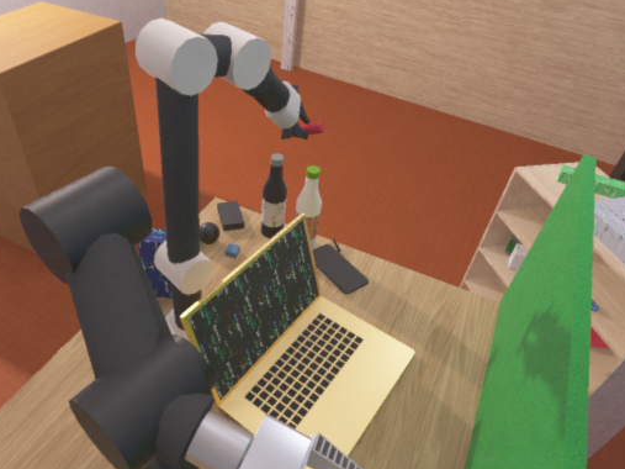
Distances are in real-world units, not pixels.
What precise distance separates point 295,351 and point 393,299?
28.7cm

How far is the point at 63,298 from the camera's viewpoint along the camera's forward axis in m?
2.15

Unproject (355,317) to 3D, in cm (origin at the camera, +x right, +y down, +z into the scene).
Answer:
(9.2, 18.4, 107.9)

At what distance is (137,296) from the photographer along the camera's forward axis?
0.54 meters

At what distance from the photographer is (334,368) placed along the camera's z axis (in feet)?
3.20

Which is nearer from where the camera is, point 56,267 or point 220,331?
point 56,267

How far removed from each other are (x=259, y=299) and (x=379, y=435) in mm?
329

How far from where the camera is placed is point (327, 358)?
3.247 ft

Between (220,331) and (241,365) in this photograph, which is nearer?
(220,331)

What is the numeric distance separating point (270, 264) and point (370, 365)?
290mm

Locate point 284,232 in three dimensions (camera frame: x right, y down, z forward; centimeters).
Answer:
(-5.9, -0.3, 96.0)

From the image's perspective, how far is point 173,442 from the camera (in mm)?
484

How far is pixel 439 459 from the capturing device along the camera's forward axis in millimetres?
878

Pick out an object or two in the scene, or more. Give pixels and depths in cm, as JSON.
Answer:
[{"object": "phone", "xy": [338, 269], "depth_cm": 119.0}, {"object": "bottle", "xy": [310, 203], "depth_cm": 113.8}, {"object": "laptop", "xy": [294, 348], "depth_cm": 99.8}]

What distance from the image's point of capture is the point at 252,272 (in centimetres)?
89.7

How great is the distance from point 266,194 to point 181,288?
0.40 meters

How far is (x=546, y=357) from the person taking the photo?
2.174ft
